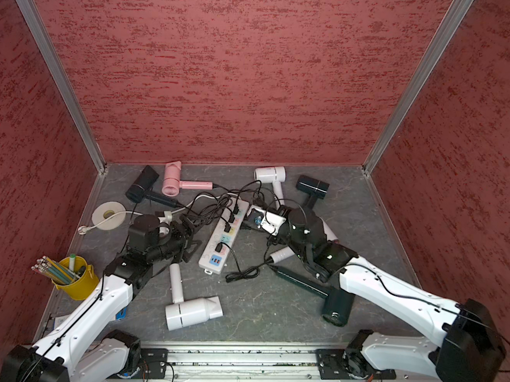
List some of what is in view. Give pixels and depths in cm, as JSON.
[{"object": "black hair dryer", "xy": [136, 192], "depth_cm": 107.1}]
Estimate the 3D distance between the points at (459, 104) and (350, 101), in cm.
31.7
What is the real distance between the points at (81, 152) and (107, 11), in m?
0.531
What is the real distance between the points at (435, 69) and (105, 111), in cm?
113.7
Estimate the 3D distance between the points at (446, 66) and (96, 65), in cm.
109.3
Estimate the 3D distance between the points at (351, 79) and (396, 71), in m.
0.147
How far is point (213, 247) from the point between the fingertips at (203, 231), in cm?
17.6
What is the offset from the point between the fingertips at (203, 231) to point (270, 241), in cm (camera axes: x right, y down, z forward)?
17.5, 1.6, -7.2
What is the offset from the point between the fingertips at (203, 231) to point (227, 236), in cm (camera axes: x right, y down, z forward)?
7.1, 4.5, 18.8
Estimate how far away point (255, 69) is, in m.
0.921
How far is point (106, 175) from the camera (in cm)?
121.9
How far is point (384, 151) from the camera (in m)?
1.163
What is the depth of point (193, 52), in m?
0.882
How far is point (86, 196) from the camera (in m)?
1.159
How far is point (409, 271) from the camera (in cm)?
97.6
